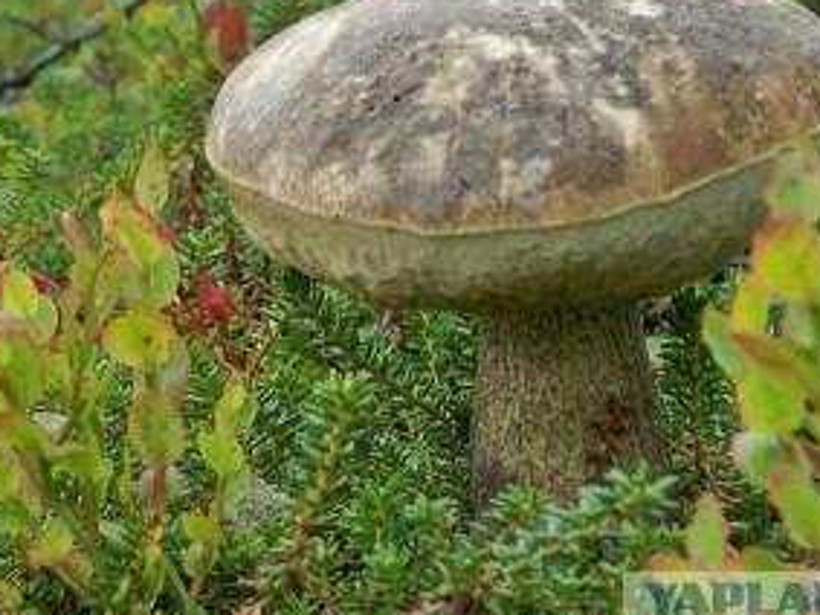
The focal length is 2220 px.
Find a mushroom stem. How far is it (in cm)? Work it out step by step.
Position in the image: (563, 398)
Opposite edges: (473, 503), (638, 311)
Apparent span = sqrt((638 - 473)^2 + (503 - 311)^2) = 253 px
Actual span ≈ 6.3 cm
Distance = focal length * actual span / apparent span = 2220 * 6.3 / 253 = 55.3 cm
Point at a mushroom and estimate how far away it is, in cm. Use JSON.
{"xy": [531, 172], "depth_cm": 48.2}
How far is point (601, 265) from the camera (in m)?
0.491
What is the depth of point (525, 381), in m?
0.555
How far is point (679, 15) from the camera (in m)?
0.511
